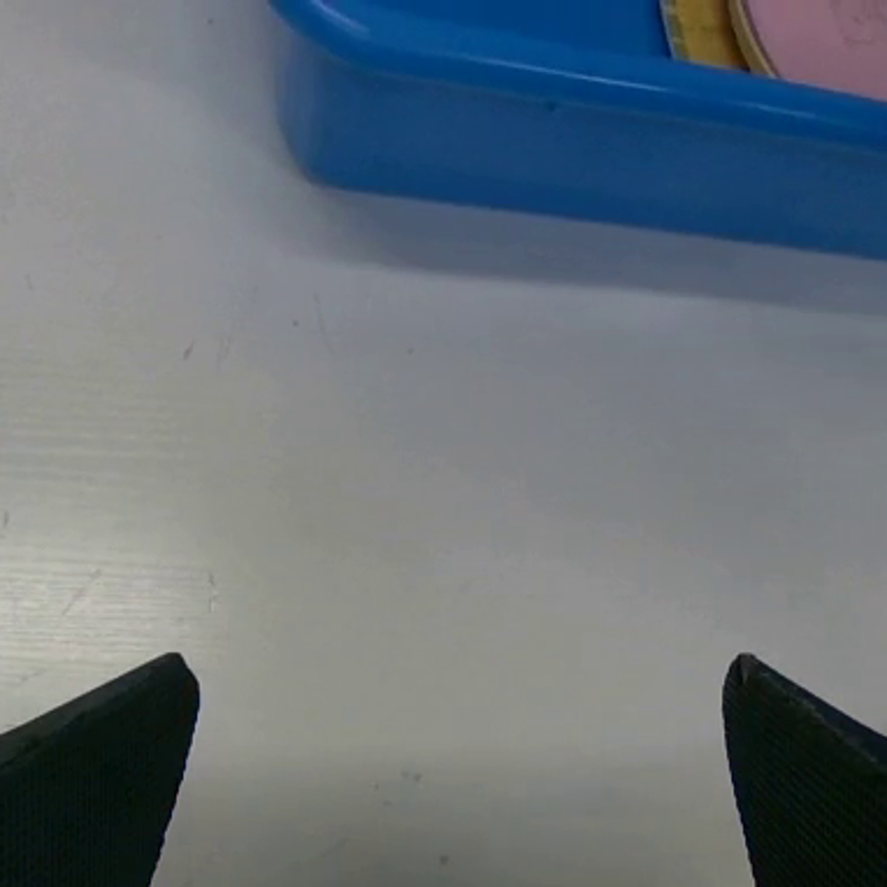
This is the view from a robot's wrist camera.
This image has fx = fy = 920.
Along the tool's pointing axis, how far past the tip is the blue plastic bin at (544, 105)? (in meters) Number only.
0.262
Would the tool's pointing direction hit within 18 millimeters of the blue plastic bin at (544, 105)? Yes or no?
No.
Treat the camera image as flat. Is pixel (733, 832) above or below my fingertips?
Below.
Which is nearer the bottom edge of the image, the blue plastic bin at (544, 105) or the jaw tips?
The jaw tips.
